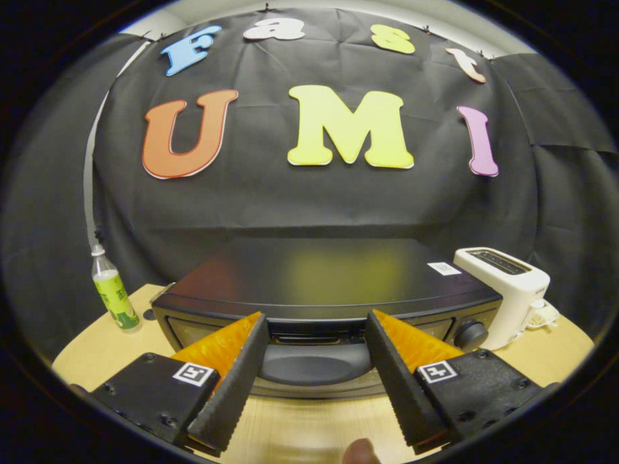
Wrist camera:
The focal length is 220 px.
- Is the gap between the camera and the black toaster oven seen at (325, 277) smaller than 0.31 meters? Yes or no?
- yes
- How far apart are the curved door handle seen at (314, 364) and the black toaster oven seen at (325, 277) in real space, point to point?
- roughly 10.4 centimeters
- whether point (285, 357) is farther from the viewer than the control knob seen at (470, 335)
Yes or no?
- no
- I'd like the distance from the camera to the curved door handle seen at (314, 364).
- roughly 11.3 centimeters
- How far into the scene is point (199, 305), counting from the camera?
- roughly 14.8 centimeters
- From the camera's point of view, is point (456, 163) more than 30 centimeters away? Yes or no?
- yes
